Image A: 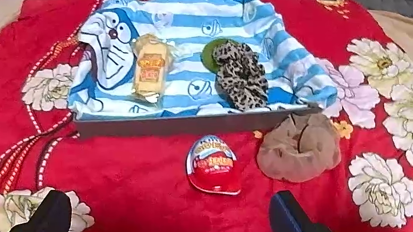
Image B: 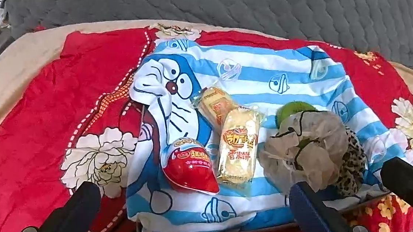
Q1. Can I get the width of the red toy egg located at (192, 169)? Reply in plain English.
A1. Somewhere near 4.6 cm.

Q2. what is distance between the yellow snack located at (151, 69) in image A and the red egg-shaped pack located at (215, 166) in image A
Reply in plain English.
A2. Approximately 16.1 cm.

